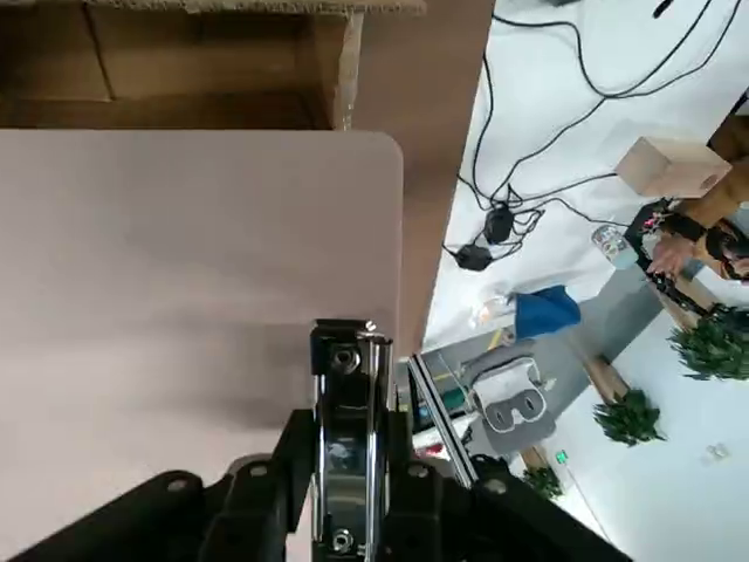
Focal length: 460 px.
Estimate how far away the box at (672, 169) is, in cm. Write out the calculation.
Actual size ≈ 12.3 cm
Edge pixels: (670, 196), (676, 140)
Size in pixels = √((676 - 670)² + (196 - 140)²) = 56 px
Distance = focal length × actual size / size in pixels = 460 × 12.3 / 56 = 101.0 cm
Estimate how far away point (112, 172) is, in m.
0.16
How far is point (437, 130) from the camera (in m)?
0.76
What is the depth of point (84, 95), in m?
0.53
